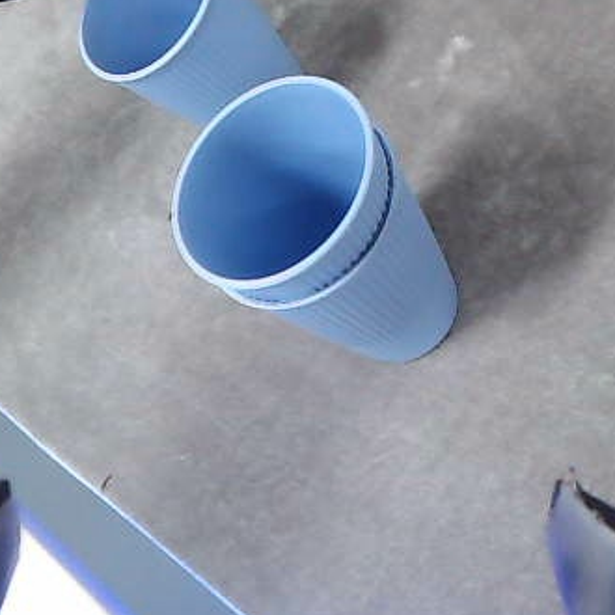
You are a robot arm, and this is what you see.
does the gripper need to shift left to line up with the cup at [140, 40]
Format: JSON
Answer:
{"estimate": true}
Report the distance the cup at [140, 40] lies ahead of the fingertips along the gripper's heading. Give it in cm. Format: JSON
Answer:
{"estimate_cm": 34.6}
